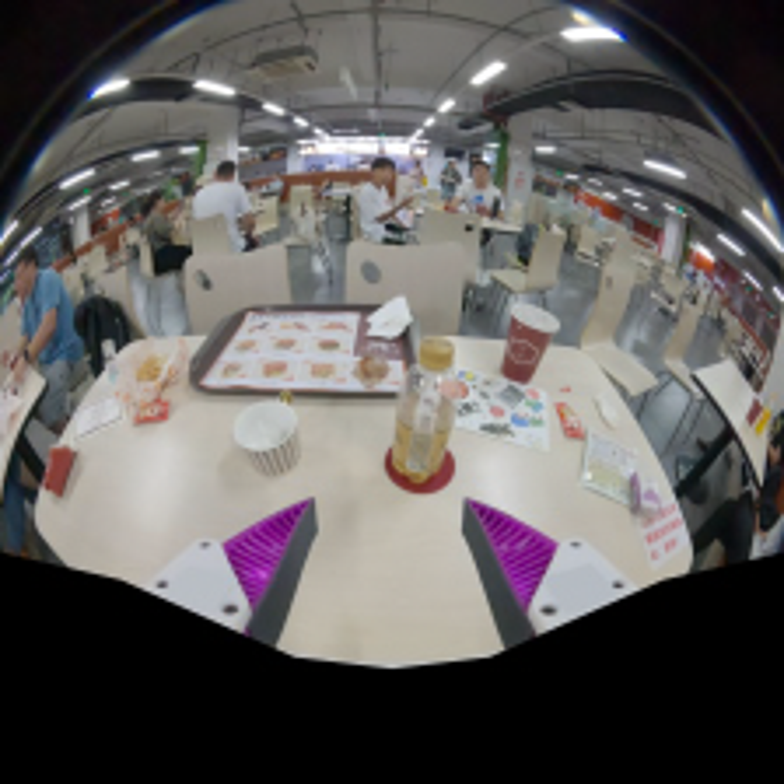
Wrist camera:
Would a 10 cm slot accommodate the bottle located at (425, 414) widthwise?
Yes
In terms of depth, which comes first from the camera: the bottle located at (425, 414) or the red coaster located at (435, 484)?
The bottle
